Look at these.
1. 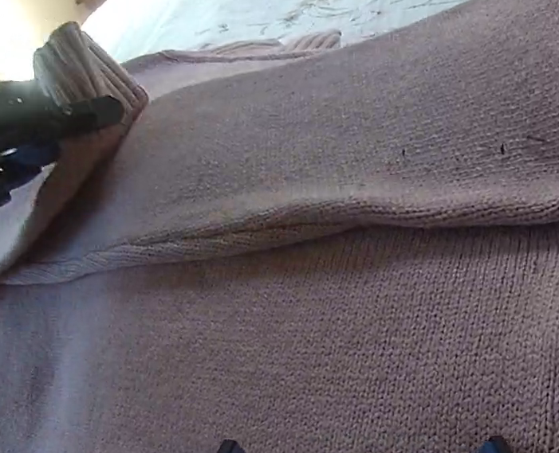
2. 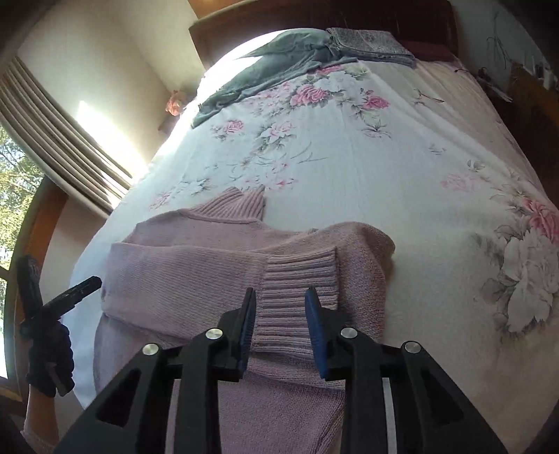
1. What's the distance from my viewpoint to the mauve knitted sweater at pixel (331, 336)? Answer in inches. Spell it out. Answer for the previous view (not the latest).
Six inches.
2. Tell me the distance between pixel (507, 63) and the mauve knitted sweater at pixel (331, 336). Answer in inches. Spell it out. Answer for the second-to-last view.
Five inches.
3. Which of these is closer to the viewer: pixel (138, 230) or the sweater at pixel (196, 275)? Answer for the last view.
The sweater at pixel (196, 275).
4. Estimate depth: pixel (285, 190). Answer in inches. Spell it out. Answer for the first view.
Eight inches.
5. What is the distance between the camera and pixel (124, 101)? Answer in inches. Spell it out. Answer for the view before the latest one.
Eleven inches.
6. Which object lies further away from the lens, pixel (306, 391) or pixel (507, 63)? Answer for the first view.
Pixel (507, 63).
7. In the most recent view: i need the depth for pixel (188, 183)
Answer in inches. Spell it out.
Twenty-two inches.
